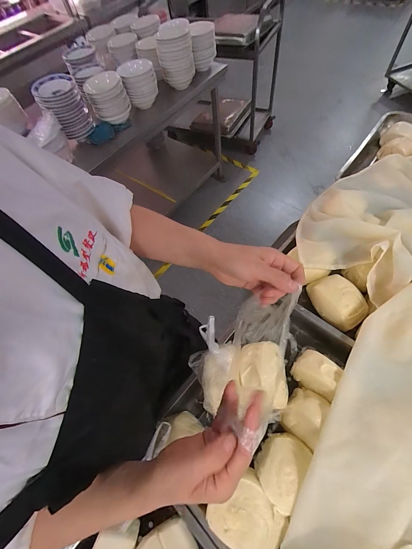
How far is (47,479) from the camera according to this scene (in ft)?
0.753

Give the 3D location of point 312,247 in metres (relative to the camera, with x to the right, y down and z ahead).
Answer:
(0.245, -0.062, 0.549)

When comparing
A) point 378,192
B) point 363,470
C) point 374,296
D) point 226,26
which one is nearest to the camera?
point 363,470

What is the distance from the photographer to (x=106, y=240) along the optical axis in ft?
1.003

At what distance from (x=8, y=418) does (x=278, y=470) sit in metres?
0.380

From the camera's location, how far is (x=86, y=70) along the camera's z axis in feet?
4.204

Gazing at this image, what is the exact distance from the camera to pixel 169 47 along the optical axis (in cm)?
121.3

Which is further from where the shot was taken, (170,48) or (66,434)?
(170,48)

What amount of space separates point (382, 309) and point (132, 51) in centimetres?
175.6

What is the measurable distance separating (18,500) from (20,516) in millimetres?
14

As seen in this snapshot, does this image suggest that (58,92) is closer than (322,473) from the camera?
No

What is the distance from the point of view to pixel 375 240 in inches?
20.55

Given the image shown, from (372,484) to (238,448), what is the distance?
25.2cm

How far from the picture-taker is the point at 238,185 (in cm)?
215.7

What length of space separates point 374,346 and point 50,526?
52.1 centimetres

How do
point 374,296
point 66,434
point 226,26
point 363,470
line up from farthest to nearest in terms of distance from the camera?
point 226,26
point 374,296
point 363,470
point 66,434

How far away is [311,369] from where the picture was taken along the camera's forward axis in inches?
16.81

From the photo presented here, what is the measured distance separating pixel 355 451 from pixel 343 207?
52.2cm

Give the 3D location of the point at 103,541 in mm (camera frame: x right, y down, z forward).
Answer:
(-153, 399, 357)

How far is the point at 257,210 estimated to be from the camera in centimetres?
203.6

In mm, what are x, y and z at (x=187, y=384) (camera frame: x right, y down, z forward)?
(-34, 209, 454)

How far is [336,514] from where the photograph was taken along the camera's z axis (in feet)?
1.105

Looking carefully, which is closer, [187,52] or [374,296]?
[374,296]
